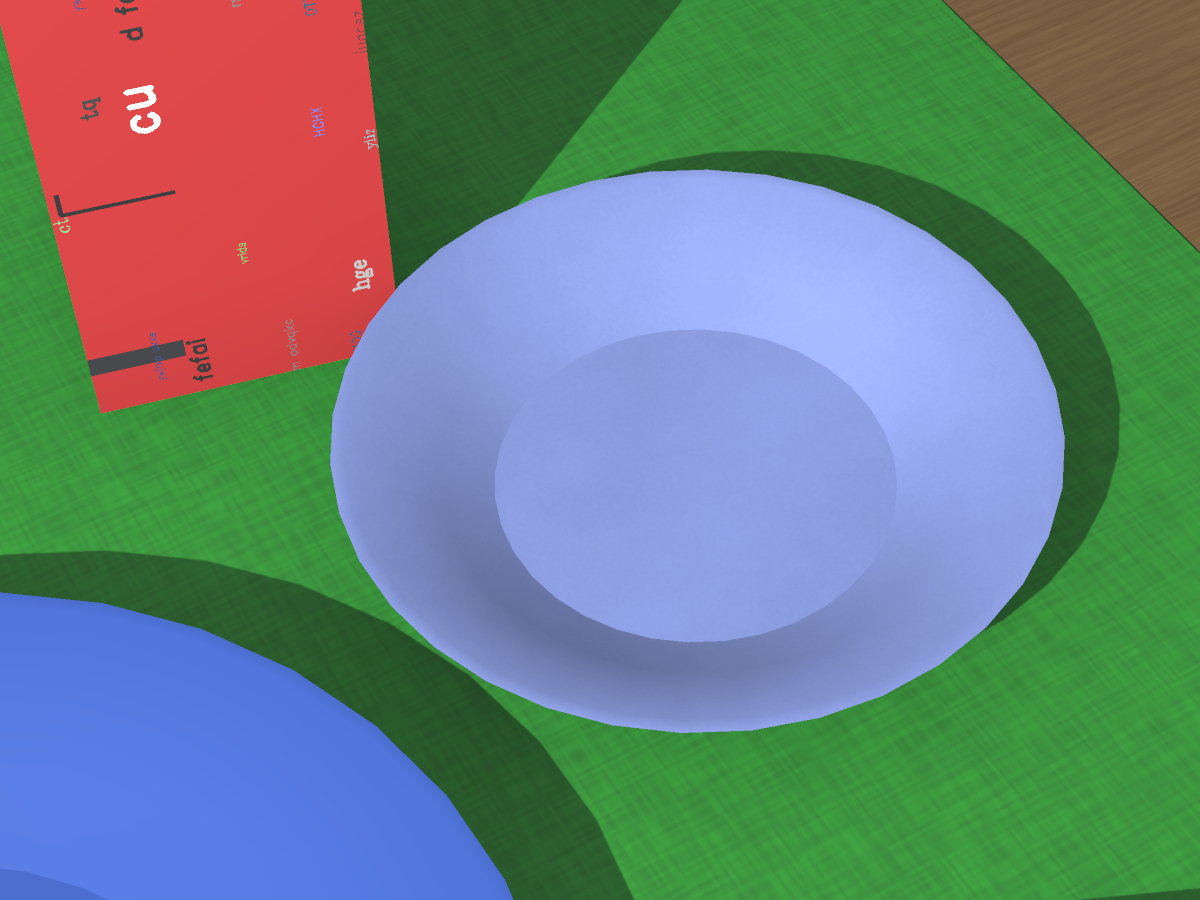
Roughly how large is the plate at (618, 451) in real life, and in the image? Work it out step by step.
Actual size ≈ 15.9 cm
Opposite edges: (331, 451), (1063, 451)
Size in the image = 1063 − 331 = 732 px
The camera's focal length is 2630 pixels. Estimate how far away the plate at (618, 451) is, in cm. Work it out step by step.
Depth = focal length × actual size ÷ size in the image = 2630 × 15.9 ÷ 732 = 57.1 cm
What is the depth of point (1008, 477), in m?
0.572
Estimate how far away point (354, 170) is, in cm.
57.5
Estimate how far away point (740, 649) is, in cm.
55.7
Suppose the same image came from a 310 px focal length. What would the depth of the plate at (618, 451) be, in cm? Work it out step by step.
Depth = focal length × actual size ÷ size in the image = 310 × 15.9 ÷ 732 = 6.7 cm
